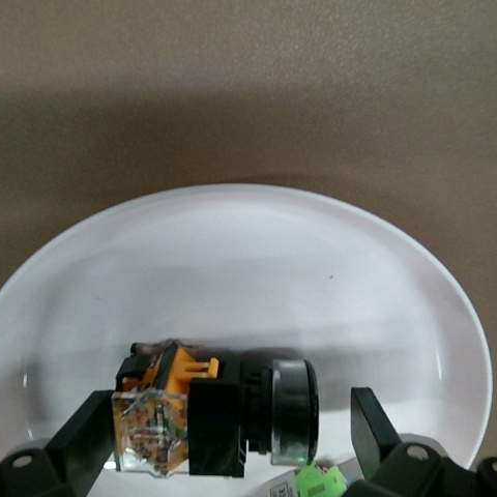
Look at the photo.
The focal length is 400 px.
What left-right shift would put the TCP in line with the white plate at x=236, y=259? [cm] Format: JSON Count right as positive.
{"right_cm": 0.3}
From the hand camera, give the white plate at x=236, y=259's vertical offset from the gripper centerline. [cm] Format: JSON Count up as positive.
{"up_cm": 5.9}
How distant is the orange switch at x=210, y=412 from the gripper fingertips? [cm] Format: JSON
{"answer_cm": 3.9}
Estimate depth: the white plate at x=236, y=259. [cm] Format: JSON
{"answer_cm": 13.7}
